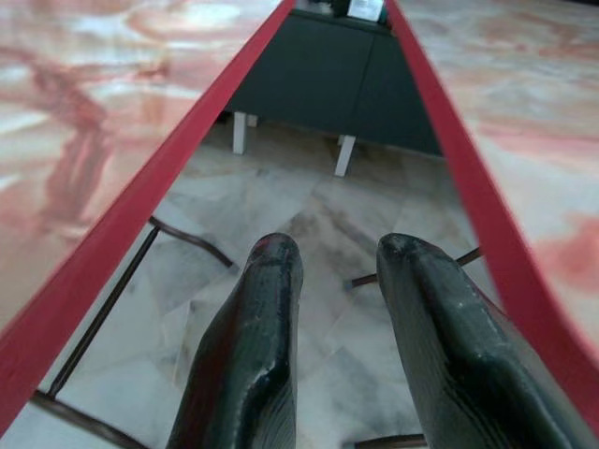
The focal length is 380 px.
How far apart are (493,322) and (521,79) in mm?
284

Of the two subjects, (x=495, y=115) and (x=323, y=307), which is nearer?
(x=495, y=115)

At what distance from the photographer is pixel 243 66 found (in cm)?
24.7

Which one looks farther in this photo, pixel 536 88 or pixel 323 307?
pixel 323 307

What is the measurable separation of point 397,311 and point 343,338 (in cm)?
91.6

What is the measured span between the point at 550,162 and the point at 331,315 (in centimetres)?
87.2

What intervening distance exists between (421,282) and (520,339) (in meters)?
0.018

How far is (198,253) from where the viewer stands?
3.620 ft

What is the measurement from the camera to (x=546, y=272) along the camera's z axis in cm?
12.3

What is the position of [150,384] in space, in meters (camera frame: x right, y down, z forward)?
(-0.308, 0.345, 0.779)

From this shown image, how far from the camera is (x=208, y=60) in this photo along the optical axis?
0.213 metres

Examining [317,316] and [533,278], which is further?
[317,316]

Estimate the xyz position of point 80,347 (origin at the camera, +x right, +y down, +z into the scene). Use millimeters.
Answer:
(-396, 233, 679)

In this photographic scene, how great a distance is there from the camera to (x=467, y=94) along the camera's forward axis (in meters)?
0.239

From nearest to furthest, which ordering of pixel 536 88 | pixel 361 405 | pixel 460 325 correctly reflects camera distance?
1. pixel 460 325
2. pixel 536 88
3. pixel 361 405

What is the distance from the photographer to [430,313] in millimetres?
66

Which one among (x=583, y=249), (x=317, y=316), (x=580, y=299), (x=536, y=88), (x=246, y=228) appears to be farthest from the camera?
(x=246, y=228)

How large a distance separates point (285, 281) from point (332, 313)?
38.42 inches

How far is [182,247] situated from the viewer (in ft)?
3.653

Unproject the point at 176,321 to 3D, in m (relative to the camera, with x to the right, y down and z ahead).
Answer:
(-0.295, 0.247, 0.909)

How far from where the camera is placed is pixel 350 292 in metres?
1.085

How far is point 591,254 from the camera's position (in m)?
0.134

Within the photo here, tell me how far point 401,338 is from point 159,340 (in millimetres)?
884
